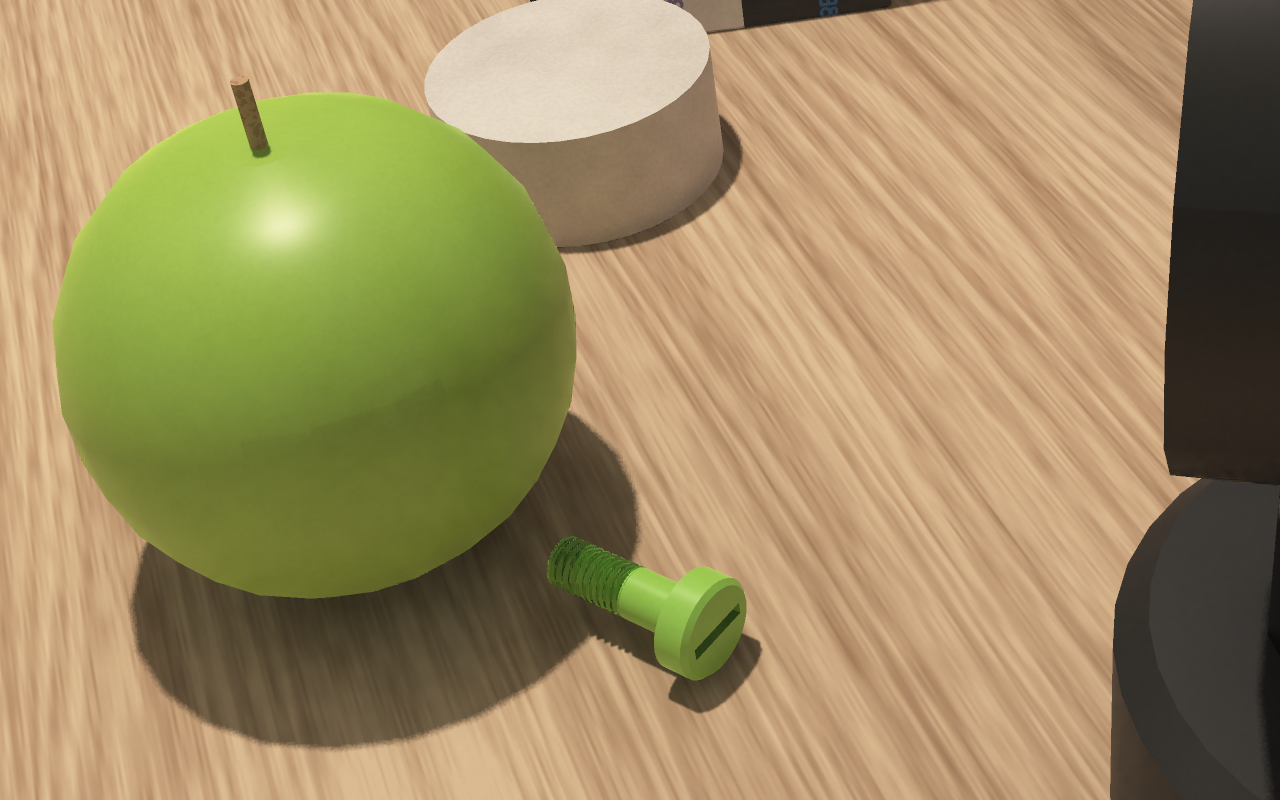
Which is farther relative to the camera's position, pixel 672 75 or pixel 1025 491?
pixel 672 75

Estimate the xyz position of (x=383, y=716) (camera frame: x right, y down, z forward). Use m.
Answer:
(-0.036, 0.045, 0.281)

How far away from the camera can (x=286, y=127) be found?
0.27 metres

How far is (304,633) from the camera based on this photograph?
296 mm

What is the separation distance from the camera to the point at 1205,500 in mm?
242

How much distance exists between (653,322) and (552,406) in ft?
0.21

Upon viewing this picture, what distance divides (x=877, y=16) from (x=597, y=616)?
17.5 centimetres

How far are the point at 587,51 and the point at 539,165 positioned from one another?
3.2cm

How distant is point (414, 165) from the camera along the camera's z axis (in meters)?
0.27

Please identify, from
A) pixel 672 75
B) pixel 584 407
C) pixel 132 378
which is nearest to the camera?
pixel 132 378

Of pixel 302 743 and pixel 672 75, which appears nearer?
pixel 302 743

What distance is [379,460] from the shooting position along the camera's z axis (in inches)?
10.25

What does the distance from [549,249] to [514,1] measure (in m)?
0.17

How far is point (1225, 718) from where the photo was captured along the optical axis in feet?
0.71

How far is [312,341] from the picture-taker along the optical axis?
0.26 meters

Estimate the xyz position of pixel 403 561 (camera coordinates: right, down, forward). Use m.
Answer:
(-0.033, 0.022, 0.275)

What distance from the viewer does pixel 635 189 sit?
1.174 feet

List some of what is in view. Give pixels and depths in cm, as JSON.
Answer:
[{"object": "bolt", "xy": [658, 604], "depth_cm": 27.5}]
